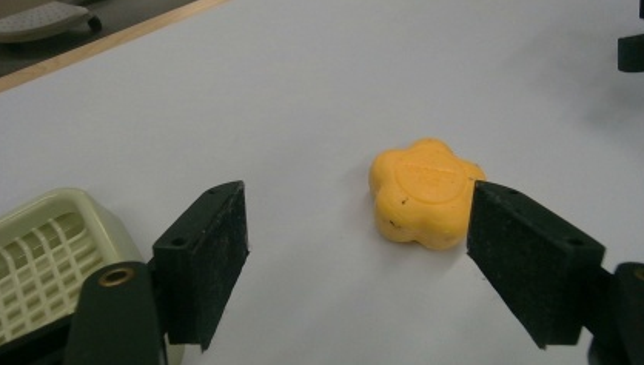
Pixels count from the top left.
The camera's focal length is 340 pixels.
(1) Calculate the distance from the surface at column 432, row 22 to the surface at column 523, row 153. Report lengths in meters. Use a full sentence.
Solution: From the surface at column 432, row 22 to the surface at column 523, row 153 it is 0.178 m.
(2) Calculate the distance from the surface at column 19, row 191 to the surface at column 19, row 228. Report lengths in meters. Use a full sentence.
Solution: From the surface at column 19, row 191 to the surface at column 19, row 228 it is 0.067 m.
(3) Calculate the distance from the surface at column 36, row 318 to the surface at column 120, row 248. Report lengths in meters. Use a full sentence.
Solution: From the surface at column 36, row 318 to the surface at column 120, row 248 it is 0.051 m.
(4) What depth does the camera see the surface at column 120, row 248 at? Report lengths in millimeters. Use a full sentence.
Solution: In camera coordinates, the surface at column 120, row 248 has a depth of 172 mm.
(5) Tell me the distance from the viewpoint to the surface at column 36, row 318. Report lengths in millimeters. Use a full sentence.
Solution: From where the picture was taken, the surface at column 36, row 318 is about 165 mm away.
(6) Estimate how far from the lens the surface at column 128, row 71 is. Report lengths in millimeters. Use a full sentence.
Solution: Relative to the camera, the surface at column 128, row 71 sits at a depth of 310 mm.
